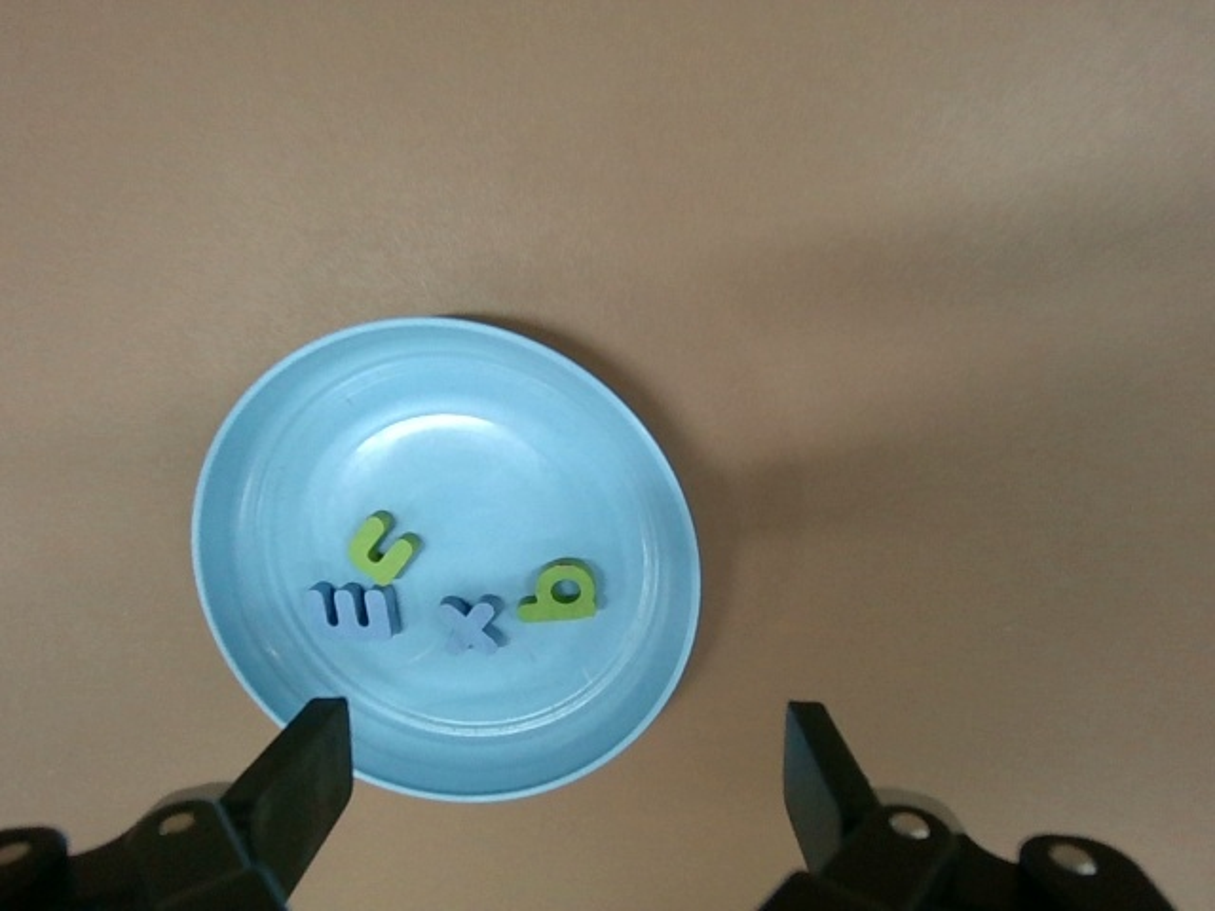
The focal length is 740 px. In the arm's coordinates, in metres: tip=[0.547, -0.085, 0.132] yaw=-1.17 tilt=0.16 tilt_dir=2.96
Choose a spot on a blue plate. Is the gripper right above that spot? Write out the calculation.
Blue plate: at (627, 494)
Spot straight below the gripper: (616, 547)
Error right in the image ≈ 0.004 m
Error up in the image ≈ 0.023 m
Image right, in the arm's axes = (cos(yaw), sin(yaw)) = (cos(-1.17), sin(-1.17)) = (0.390, -0.921)
Image up, in the arm's axes = (-sin(yaw), cos(yaw)) = (0.921, 0.390)
Move = error right × image right + error up × image up = 0.004 × (0.390, -0.921) + 0.023 × (0.921, 0.390) = (0.023, 0.005) m
New position = tip + move = (0.547, -0.085) + (0.023, 0.005) = (0.570, -0.080) m
Length of the move = √(0.023² + 0.005²) = 0.024 m
Lined up (within 0.02 m)? 0.024 ≥ 0.02, so no
